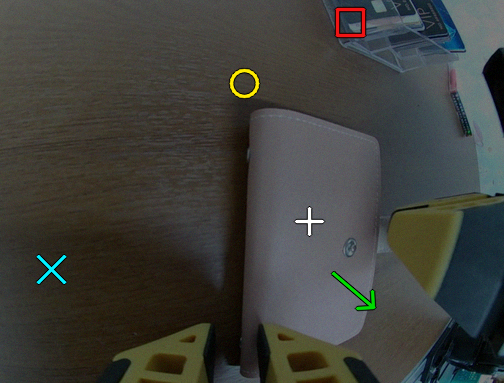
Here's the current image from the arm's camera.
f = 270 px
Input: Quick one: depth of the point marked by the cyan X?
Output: Around 6.6cm.
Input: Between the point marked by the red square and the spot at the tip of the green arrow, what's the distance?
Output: Around 18.3cm.
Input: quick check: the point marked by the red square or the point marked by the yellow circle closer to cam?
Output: The point marked by the yellow circle.
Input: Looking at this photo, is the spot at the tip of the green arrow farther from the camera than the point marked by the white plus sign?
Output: Yep.
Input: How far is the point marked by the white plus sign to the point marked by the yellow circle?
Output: Around 6.0cm.
